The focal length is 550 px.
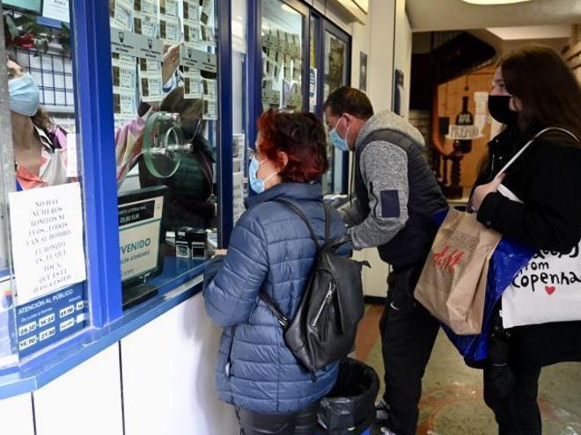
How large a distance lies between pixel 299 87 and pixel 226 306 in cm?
190

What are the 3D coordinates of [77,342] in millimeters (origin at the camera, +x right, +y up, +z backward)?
(-529, -310, -1342)

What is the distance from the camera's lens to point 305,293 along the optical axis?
1.59 metres

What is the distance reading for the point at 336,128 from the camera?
2.49 meters

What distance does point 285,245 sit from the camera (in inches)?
61.0

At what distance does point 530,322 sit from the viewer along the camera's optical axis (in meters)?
1.75

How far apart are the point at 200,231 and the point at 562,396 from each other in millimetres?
2336

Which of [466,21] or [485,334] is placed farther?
[466,21]

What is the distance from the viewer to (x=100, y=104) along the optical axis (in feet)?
4.45

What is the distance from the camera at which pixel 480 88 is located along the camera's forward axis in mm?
10584

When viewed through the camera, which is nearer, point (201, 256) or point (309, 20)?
point (201, 256)

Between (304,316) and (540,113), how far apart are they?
3.14 feet

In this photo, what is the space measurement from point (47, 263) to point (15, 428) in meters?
0.37

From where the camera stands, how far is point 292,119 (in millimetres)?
1661

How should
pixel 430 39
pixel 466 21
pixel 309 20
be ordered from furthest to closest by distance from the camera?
1. pixel 430 39
2. pixel 466 21
3. pixel 309 20

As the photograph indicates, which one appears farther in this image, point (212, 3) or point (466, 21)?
point (466, 21)

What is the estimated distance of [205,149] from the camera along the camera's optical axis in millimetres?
2118

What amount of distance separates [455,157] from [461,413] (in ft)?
26.4

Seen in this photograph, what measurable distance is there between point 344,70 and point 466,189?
23.8 feet

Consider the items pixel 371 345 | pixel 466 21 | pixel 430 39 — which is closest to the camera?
pixel 371 345

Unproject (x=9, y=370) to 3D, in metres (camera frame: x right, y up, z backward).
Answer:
(-0.61, -0.33, -1.17)

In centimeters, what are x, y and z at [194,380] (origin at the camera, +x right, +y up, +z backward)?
(-33, -56, -189)

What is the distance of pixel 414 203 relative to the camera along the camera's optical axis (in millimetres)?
2227
